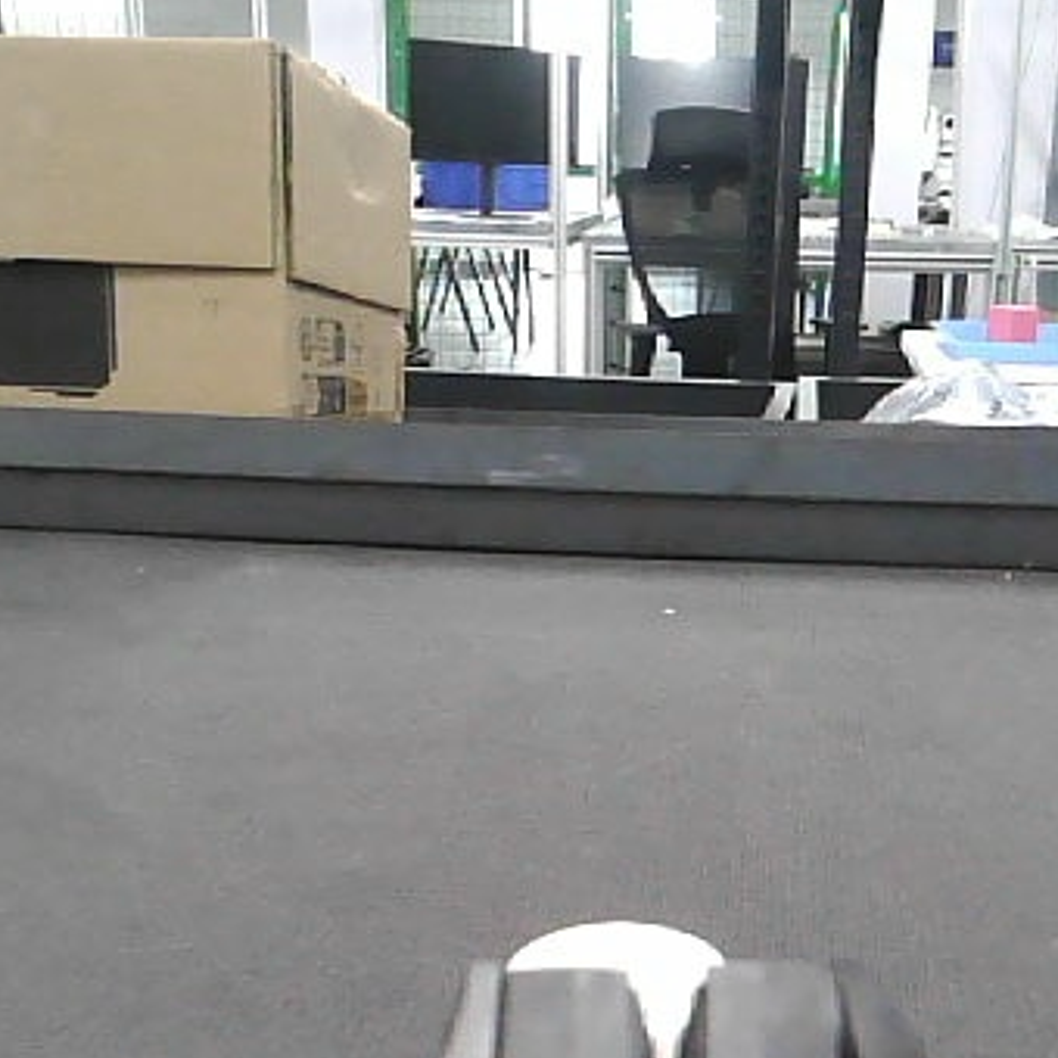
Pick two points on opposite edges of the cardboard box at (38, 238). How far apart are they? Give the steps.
True span ≈ 21.2 cm
Edge pixels: (36, 404), (42, 40)
Span in the image = √((42 - 36)² + (404 - 40)²) = 364 px
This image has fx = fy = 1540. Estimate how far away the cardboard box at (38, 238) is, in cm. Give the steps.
Depth = focal length × true span / span in the image = 1540 × 21.2 / 364 = 89.7 cm
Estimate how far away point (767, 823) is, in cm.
57.0
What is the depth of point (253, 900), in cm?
50.5
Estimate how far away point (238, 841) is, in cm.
54.9
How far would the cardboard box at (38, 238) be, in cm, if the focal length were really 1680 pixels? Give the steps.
Depth = focal length × true span / span in the image = 1680 × 21.2 / 364 = 97.8 cm
